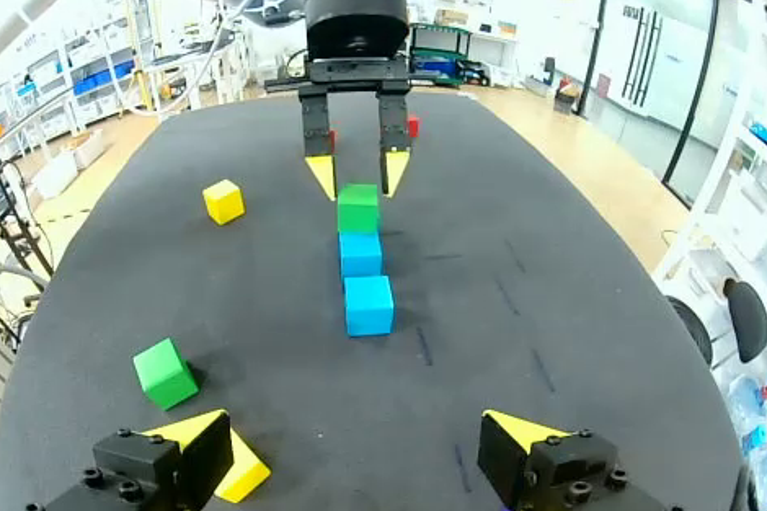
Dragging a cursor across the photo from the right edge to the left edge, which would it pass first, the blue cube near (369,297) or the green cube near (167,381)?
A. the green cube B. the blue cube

B.

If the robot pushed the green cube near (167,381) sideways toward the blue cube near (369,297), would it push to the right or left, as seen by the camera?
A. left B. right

B.

